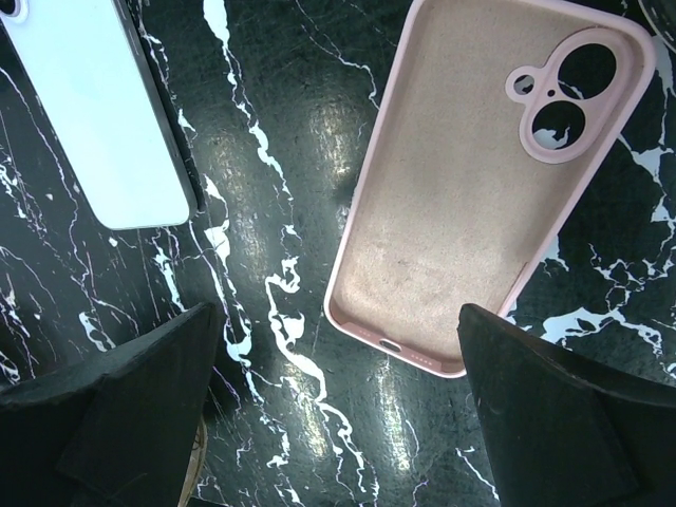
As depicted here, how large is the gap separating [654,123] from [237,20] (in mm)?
155

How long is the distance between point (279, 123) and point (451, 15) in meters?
0.079

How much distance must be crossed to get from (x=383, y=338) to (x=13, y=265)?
0.284 m

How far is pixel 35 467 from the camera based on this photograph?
61mm

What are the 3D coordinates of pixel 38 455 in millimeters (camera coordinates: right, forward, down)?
(-46, 62, 30)

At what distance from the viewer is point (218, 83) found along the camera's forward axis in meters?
0.180

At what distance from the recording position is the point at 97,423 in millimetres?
76

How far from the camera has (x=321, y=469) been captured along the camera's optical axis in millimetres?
285

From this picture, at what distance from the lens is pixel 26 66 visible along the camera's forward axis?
202 mm

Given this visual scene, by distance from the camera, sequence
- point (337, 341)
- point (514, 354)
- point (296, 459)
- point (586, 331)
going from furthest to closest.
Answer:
point (296, 459) → point (337, 341) → point (586, 331) → point (514, 354)

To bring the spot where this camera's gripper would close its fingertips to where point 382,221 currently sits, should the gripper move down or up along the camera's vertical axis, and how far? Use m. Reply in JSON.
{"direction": "up", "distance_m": 0.035}

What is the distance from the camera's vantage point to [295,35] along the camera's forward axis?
0.522 feet

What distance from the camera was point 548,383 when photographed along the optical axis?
0.084 meters

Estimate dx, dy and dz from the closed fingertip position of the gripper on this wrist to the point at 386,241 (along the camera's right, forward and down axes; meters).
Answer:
(0.021, 0.033, -0.027)

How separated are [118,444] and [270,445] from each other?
0.755 ft

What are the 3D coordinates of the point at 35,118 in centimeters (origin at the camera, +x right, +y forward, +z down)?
(-17.0, 22.7, -7.7)

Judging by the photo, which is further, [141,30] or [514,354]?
[141,30]

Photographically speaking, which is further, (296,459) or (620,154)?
(296,459)

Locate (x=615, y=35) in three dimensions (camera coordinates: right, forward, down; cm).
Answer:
(8.3, 12.5, -6.8)

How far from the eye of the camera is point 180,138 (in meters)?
0.200

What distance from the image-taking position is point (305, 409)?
0.261m

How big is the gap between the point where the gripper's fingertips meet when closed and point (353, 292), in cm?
5.2

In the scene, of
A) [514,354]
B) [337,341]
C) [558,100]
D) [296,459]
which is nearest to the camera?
[514,354]

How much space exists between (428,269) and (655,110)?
0.315 feet

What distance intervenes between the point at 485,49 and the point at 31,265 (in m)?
0.323

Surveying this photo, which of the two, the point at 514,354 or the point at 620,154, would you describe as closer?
the point at 514,354

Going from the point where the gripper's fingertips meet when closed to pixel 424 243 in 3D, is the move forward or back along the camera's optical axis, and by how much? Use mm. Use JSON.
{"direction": "forward", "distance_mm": 27}
